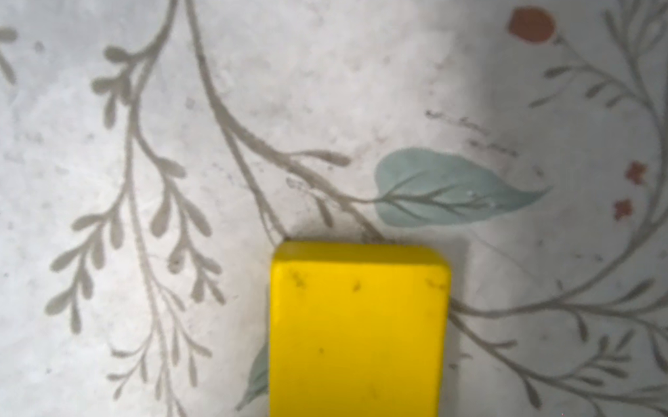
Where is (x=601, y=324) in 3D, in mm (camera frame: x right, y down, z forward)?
(54, 22, 87)

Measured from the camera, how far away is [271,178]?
8.3 centimetres

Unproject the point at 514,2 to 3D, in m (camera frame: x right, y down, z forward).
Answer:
(0.031, -0.033, 0.079)

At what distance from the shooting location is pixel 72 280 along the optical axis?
8.5cm

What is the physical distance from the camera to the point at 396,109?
8.1cm

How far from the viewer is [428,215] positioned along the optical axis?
0.084 m

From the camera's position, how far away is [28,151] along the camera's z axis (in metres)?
0.082

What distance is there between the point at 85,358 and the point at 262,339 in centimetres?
3.6

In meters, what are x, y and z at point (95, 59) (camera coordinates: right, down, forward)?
(-0.042, -0.024, 0.080)

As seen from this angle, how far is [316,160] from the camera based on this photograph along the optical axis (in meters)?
0.082

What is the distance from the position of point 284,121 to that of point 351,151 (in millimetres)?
13

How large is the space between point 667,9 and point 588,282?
0.154 feet

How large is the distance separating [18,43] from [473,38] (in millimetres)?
80

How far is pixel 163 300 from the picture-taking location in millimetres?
86

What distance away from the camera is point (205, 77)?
8.0cm

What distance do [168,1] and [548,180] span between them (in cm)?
7.4

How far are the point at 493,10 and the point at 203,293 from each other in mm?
72

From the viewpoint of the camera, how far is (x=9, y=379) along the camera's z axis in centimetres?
8.8
